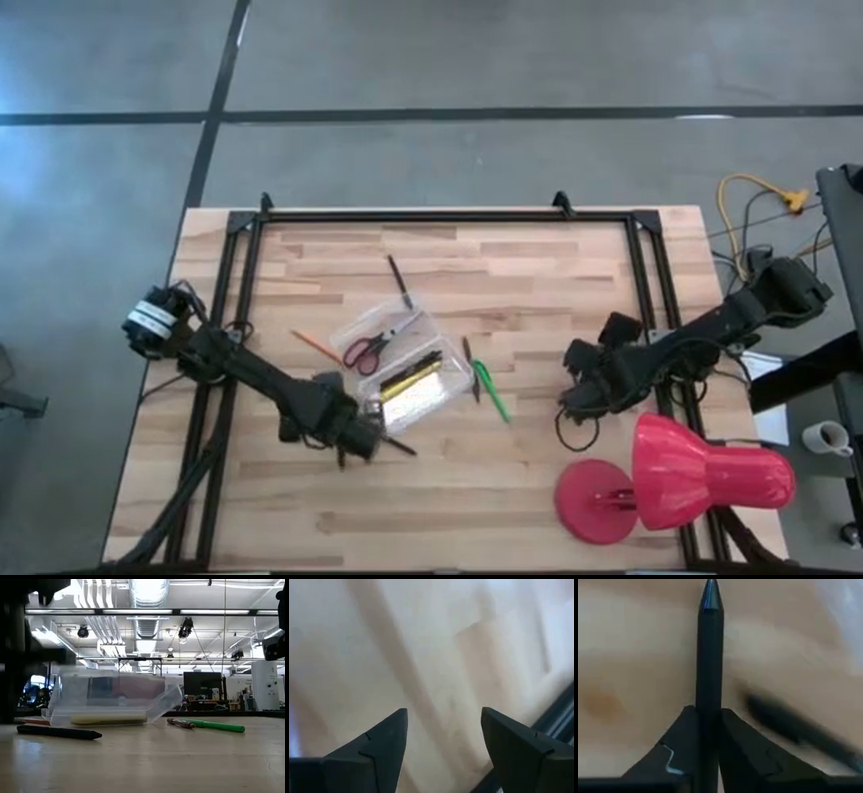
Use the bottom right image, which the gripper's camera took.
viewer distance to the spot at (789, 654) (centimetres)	12.0
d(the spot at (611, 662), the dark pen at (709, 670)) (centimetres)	4.3
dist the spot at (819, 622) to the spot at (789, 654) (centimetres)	1.8
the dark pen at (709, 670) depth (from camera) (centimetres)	10.3
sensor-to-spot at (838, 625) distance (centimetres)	12.0
